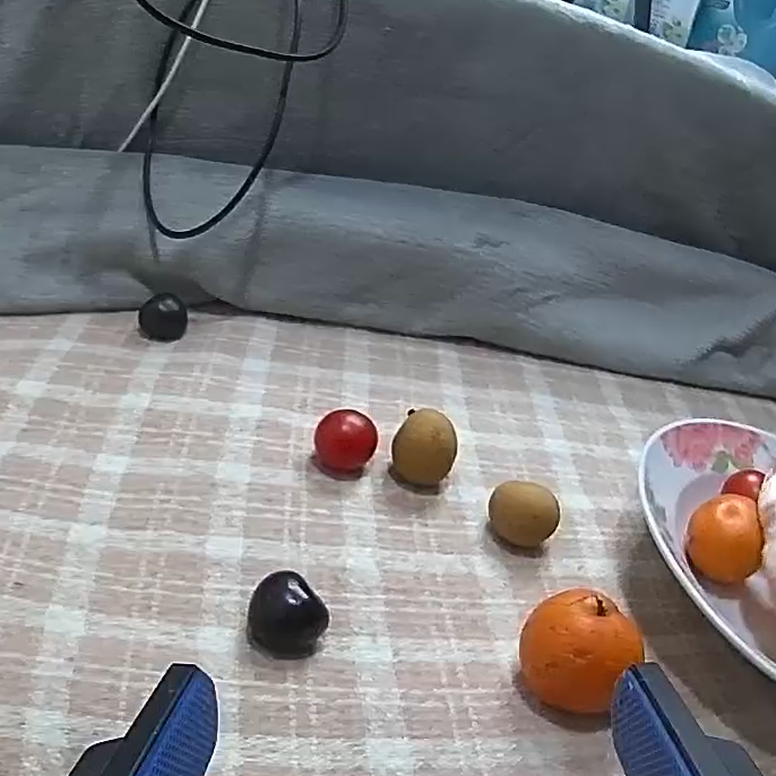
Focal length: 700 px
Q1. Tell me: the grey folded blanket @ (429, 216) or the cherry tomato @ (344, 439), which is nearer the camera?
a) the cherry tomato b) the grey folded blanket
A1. a

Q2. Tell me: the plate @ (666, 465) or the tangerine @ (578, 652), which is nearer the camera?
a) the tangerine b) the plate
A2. a

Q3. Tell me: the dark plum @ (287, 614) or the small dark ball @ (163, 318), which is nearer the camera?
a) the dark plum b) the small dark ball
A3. a

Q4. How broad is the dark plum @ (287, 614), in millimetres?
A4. 25mm.

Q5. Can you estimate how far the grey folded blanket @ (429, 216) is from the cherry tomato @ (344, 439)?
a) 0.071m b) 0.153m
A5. b

